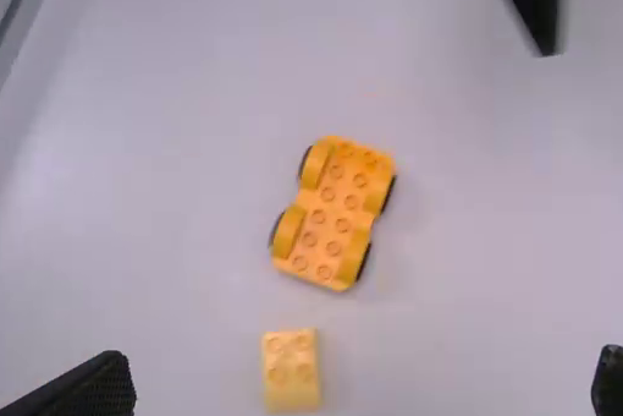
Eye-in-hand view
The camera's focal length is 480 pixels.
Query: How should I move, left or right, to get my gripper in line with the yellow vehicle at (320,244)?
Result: left
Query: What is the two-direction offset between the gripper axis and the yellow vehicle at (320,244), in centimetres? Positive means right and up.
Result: [-2.5, -8.0]
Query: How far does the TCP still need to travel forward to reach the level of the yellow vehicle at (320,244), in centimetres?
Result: 18.3
